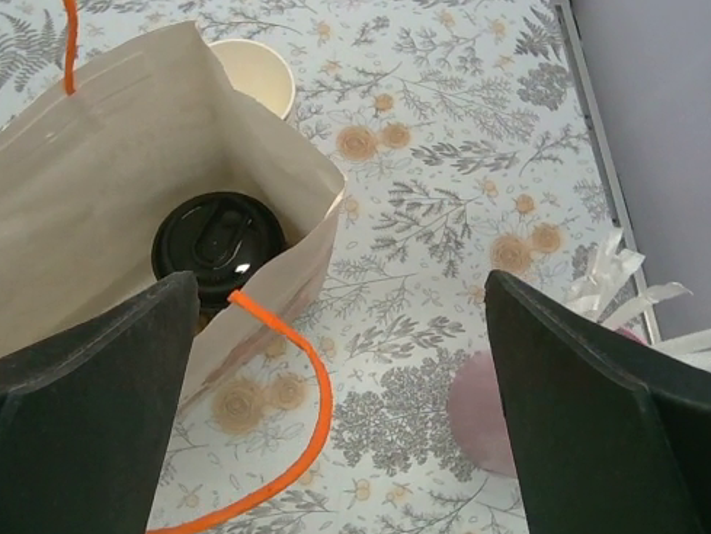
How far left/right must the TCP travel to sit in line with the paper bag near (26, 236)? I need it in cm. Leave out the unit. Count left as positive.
18.2
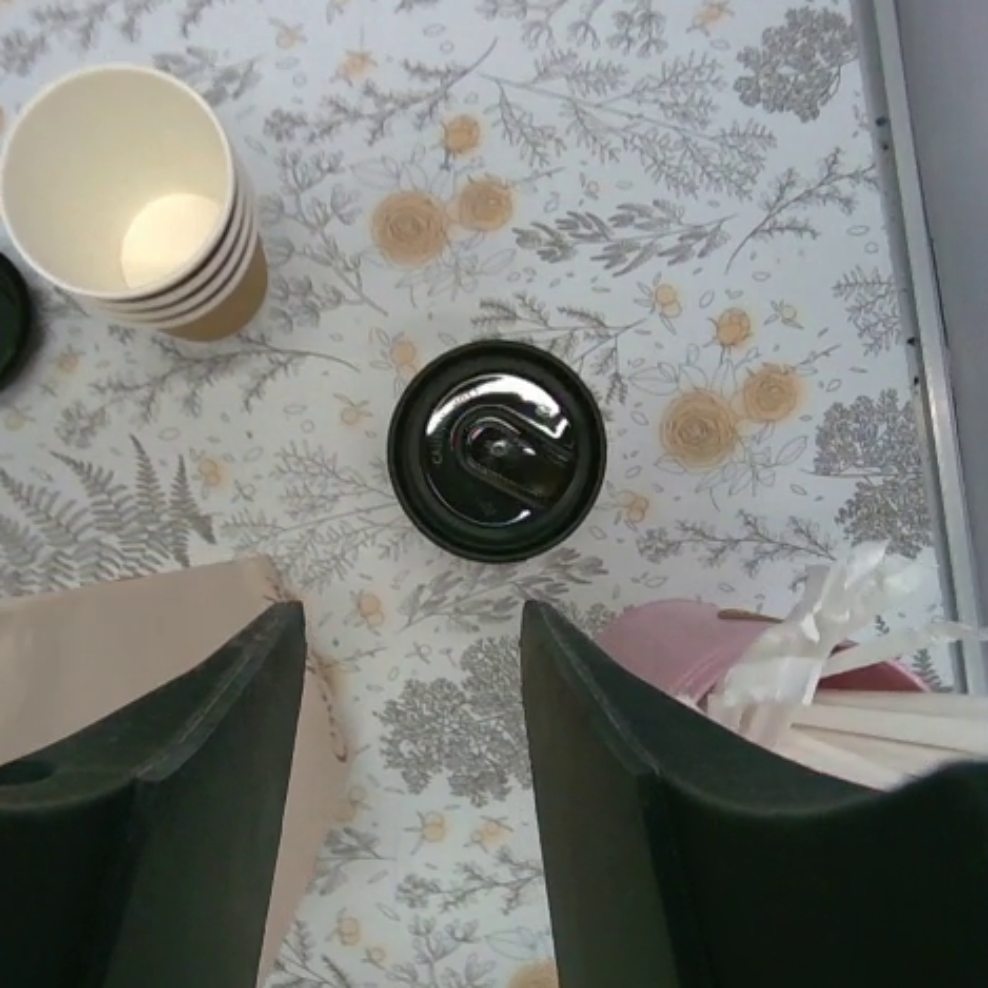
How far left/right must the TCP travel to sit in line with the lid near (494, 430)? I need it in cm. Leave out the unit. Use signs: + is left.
-3.0
